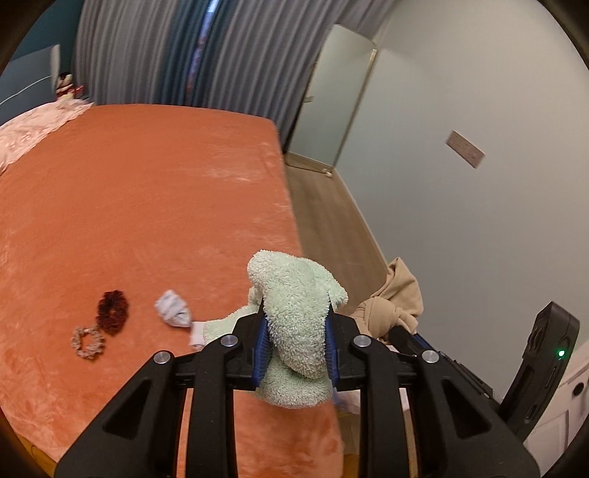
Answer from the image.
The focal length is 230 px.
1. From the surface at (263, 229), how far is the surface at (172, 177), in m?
0.362
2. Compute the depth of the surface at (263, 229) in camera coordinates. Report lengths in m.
0.614
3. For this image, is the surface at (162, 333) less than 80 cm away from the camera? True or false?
true
